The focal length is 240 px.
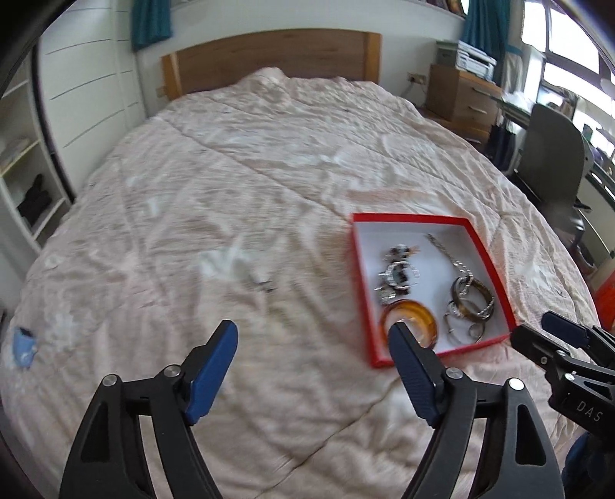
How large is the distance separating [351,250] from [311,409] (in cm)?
20.9

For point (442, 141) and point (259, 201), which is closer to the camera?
point (259, 201)

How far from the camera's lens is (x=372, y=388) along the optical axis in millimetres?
207

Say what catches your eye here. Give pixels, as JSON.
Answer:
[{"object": "wooden headboard", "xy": [269, 58]}]

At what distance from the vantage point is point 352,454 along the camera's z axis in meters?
0.166

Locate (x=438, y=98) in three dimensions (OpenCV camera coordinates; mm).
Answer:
(963, -1247, 1303)

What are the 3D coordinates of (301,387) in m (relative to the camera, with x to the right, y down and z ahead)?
(-0.011, 0.127, 0.214)

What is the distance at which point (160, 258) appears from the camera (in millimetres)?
322

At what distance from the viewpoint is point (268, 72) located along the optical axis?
3.270 feet

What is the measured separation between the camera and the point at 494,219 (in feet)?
1.248

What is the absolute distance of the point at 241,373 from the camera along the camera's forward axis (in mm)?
222

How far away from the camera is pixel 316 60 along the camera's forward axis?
118.8 cm

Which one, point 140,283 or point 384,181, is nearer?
point 140,283

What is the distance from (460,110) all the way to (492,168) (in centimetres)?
114.6

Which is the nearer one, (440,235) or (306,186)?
(440,235)

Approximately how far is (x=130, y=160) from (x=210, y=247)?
0.682 m

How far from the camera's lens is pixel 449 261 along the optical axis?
1.044 feet

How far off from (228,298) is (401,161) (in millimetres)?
513
